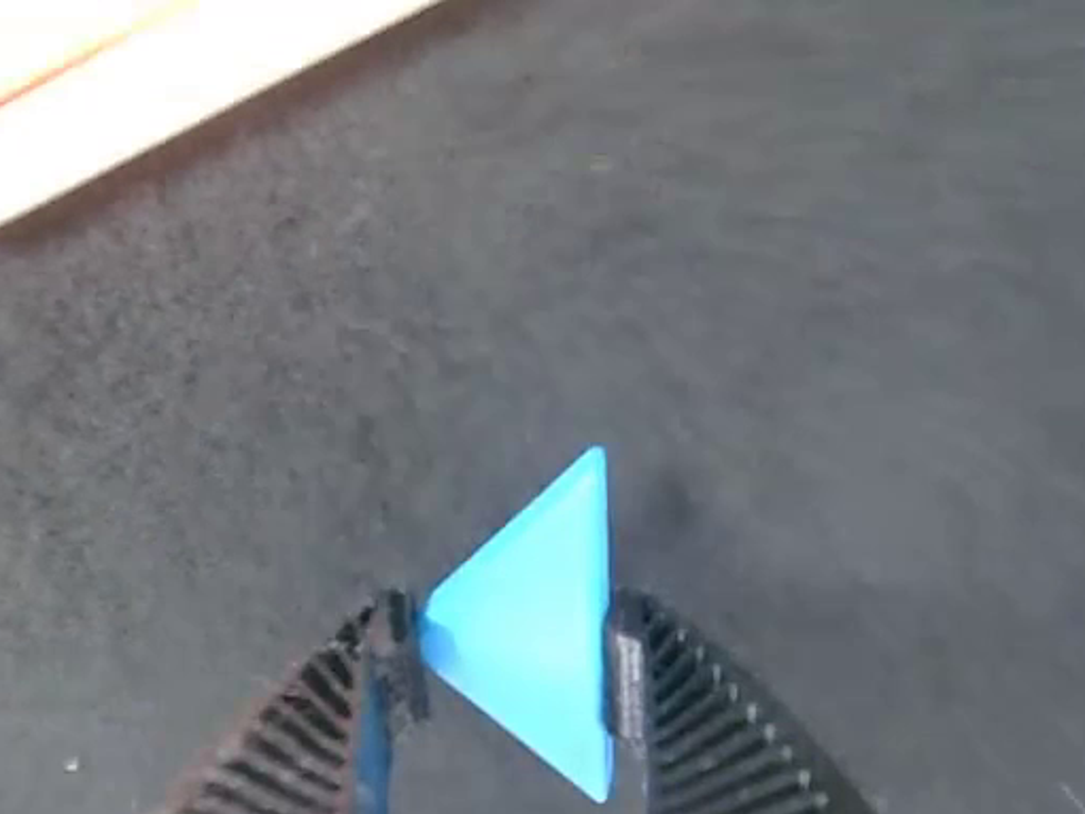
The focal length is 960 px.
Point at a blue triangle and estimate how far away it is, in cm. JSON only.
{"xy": [480, 621], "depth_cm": 12.8}
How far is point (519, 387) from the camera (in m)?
0.135
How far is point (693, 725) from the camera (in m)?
0.103
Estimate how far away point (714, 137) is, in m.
0.117
